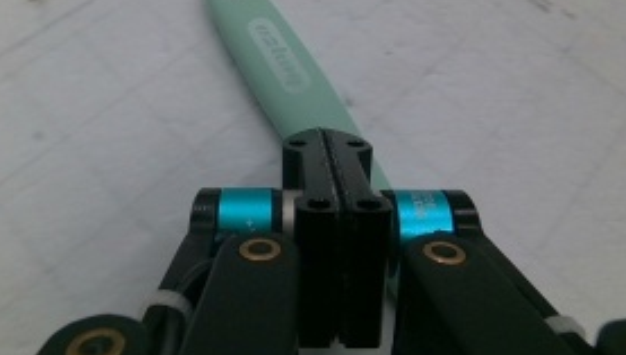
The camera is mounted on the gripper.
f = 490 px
how far apart the point at [303, 267] and the point at [111, 10]
Use cm. Reply in plain English.
Answer:
Straight-line distance, the point at [303, 267] to the point at [111, 10]: 9.6 centimeters.
Work out how far the point at [159, 23] is from the camera's viewpoint. Use cm. Tell me briefly.
Answer:
The camera depth at the point at [159, 23] is 13.0 centimeters.
Estimate the extra distance from the camera to the point at [457, 114] compared with the point at [1, 267]. Use cm. Use a full sentence.
Answer:
Behind the point at [1, 267], at a greater camera distance, sits the point at [457, 114], by 3.3 centimeters.
Distance of the point at [482, 204] from the lens? Use cm. Tell me briefly.
Answer:
The camera depth at the point at [482, 204] is 12.2 centimeters.
So how far away from us is the point at [303, 267] in this picture? Use cm. Use a full sentence.
Answer:
Seen from the camera, the point at [303, 267] lies at a depth of 7.7 centimeters.
